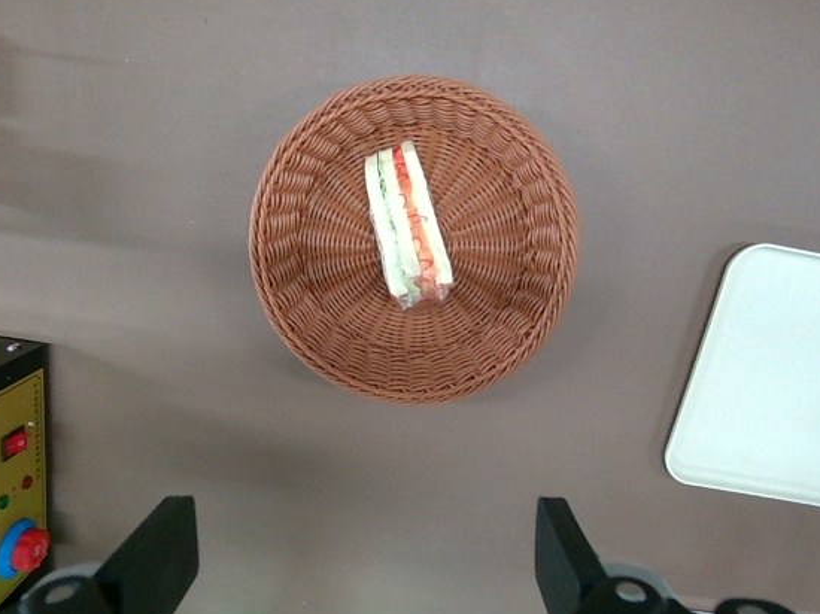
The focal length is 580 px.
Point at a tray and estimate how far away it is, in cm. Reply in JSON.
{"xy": [798, 388], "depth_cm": 60.0}
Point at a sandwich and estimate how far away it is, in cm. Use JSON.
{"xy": [410, 225], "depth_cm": 46.8}
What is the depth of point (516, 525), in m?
0.650
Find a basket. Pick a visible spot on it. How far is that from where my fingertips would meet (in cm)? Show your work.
Where the fingertips would meet: at (371, 505), depth ≈ 16.3 cm
Basket: at (306, 328), depth ≈ 55.3 cm
Ahead = object depth − fingertip depth = 55.3 − 16.3 = 39.0 cm
Right of the fingertips ≈ -9.1 cm
Down from the fingertips ≈ -4.5 cm
Total distance = √(ahead² + right² + down²) = √(39.0² + (-9.1)² + (-4.5)²) = 40.3 cm
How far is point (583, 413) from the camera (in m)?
0.612
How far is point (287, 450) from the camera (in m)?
0.631
